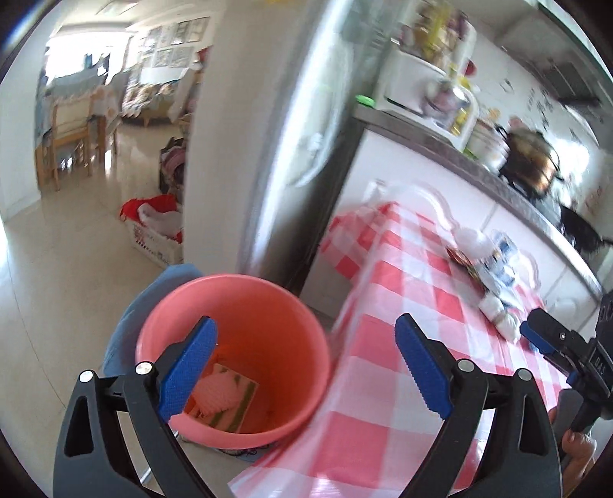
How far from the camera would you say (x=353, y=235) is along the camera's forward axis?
2.011 feet

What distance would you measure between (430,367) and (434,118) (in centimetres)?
57.5

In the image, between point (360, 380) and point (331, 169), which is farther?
point (331, 169)

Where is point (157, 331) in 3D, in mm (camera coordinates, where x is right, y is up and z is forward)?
(-168, -87, 213)

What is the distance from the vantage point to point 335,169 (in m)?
0.697

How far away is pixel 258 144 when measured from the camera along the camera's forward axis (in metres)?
0.309

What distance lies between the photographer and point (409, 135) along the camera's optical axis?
1.541 feet

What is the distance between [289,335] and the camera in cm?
31.9

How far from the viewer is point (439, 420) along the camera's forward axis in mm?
148

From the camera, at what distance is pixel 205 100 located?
349 mm

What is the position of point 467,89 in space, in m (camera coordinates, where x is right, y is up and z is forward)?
(0.382, 0.392, 0.363)

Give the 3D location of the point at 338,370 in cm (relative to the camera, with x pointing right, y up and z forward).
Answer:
(2.7, -10.6, 19.3)

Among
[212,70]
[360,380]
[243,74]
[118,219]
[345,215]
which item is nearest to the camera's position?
[360,380]

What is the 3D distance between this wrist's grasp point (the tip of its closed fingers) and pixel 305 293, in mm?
689

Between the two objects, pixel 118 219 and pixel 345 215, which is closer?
pixel 345 215

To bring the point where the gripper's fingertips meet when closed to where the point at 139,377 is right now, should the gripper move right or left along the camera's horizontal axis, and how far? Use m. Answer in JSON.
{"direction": "left", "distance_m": 0.058}

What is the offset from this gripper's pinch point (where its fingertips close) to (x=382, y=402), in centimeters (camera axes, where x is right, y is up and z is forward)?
(6.1, -8.7, 2.8)

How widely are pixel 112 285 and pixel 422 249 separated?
3.561 feet

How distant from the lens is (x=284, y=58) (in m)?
0.234

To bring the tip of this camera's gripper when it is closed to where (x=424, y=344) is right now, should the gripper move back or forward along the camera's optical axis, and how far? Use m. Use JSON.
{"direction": "back", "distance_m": 0.049}

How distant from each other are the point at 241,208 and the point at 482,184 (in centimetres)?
55.8

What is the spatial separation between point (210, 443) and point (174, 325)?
164 mm

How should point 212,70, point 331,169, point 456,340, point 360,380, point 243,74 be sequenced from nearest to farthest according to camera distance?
point 360,380, point 456,340, point 243,74, point 212,70, point 331,169

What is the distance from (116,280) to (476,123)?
4.501 ft

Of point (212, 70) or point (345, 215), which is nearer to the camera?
point (212, 70)

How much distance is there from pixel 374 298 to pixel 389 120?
0.438 metres

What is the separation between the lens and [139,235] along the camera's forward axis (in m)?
0.847
